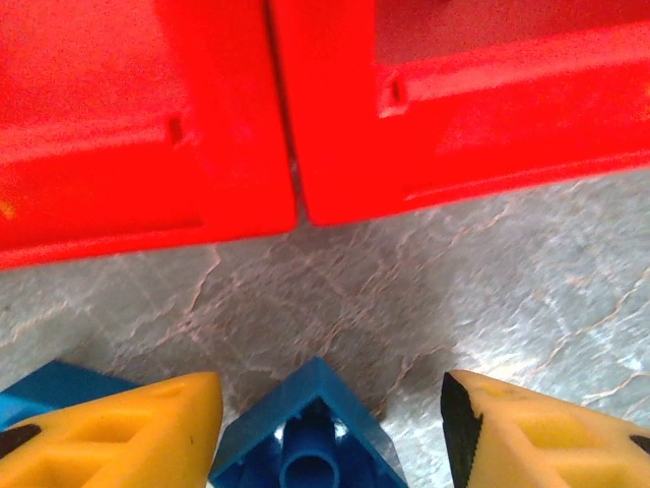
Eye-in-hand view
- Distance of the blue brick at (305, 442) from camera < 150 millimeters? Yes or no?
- yes
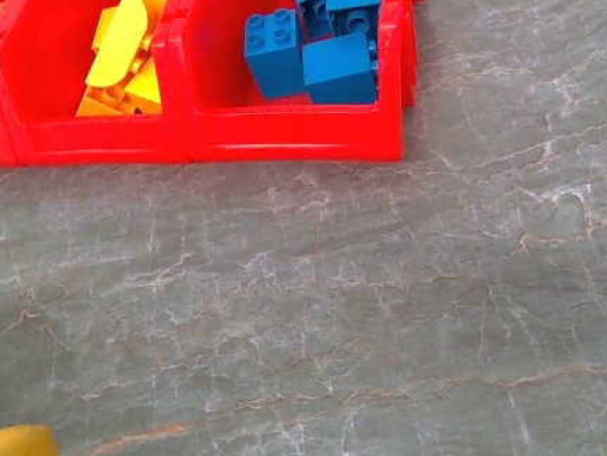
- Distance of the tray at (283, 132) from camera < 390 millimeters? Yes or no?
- yes
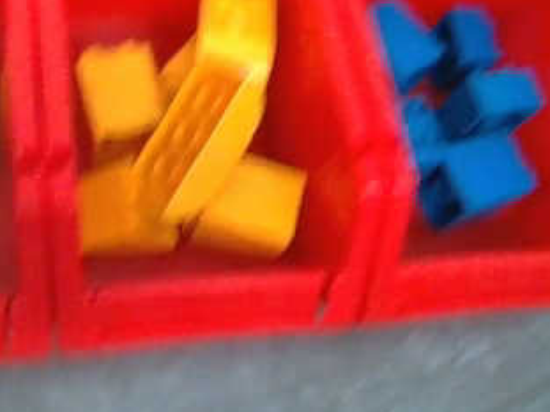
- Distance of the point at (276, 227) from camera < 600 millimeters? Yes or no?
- yes
